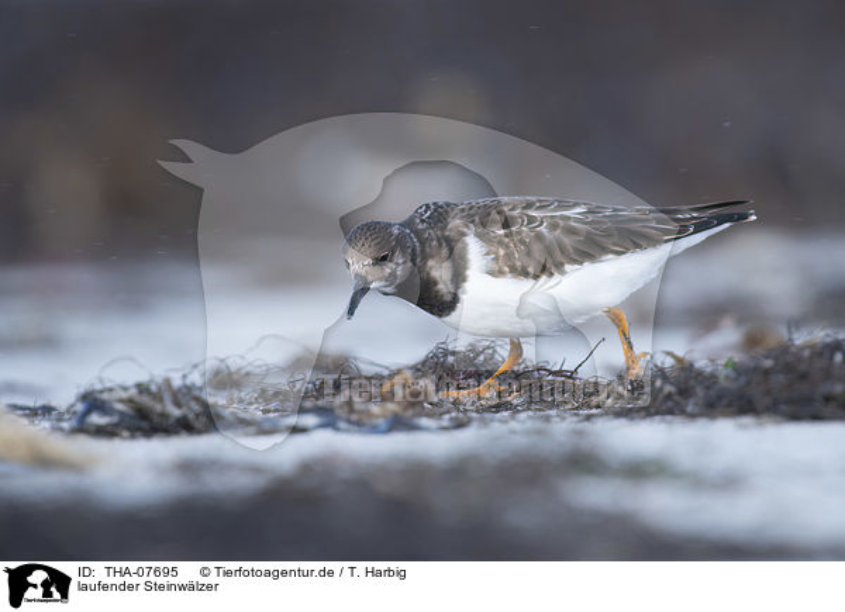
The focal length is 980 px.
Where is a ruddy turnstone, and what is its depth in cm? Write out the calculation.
Position in the image: (524, 262)
Edges: (352, 273), (752, 220)
Apparent size = sqrt((752 - 352)**2 + (273 - 220)**2) = 403 px
Physical size ~ 20.5 cm
Depth = focal length * physical size / apparent size = 980 * 20.5 / 403 = 49.9 cm
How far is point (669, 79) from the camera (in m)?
0.586
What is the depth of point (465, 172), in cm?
56.7
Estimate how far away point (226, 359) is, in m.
0.526
